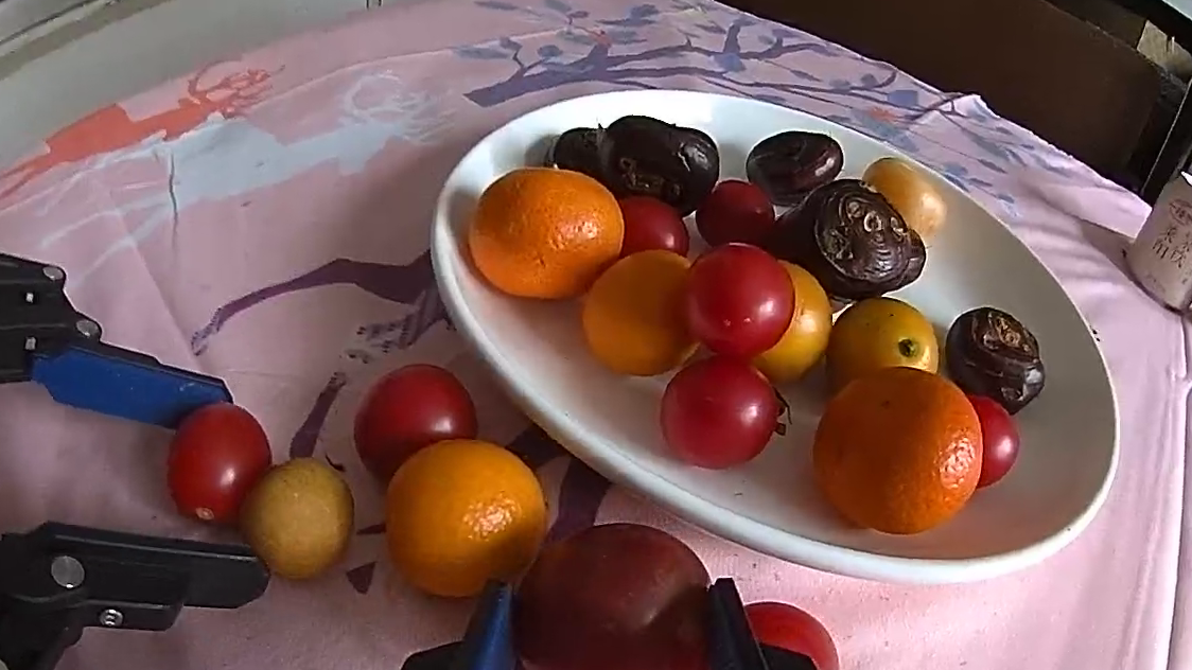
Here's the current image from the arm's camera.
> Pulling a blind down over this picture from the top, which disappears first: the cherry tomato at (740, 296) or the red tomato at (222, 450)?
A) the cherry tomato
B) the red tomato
A
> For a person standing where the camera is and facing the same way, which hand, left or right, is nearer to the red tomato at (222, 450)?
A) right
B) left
B
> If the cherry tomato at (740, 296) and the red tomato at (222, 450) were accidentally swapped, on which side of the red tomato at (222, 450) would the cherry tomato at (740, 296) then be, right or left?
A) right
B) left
B
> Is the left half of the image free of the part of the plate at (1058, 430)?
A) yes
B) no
A
